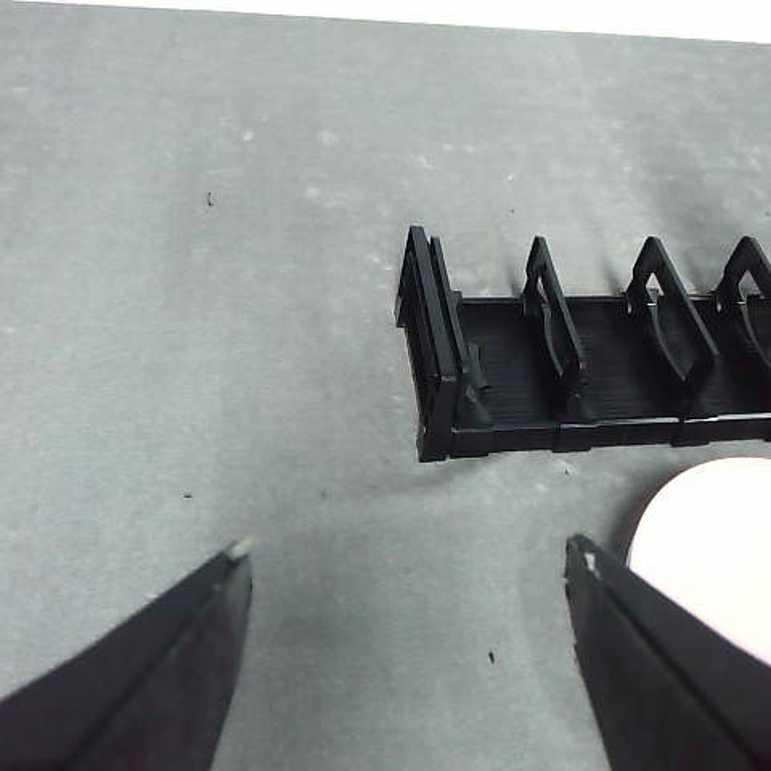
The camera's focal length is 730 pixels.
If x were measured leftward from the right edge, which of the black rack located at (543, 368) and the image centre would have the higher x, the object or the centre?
the centre
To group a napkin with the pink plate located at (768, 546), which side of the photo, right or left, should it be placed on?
right
